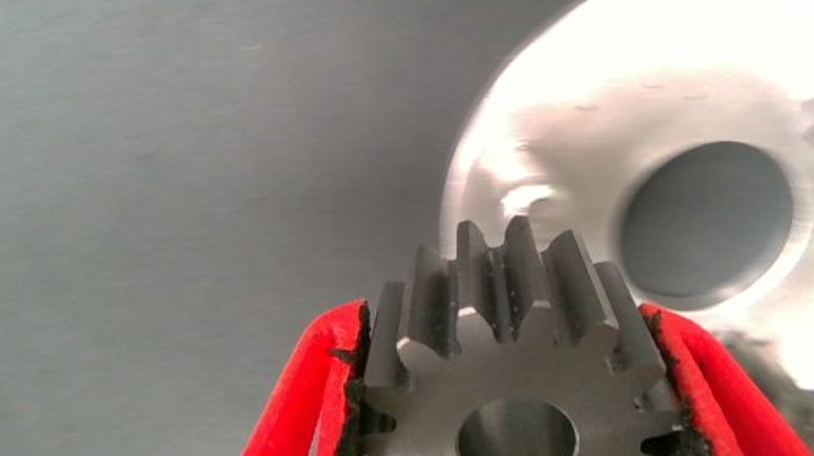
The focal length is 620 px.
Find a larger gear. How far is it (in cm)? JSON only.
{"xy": [517, 389], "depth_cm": 7.4}
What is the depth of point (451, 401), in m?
0.07
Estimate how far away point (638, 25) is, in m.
0.15
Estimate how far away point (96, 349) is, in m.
0.18
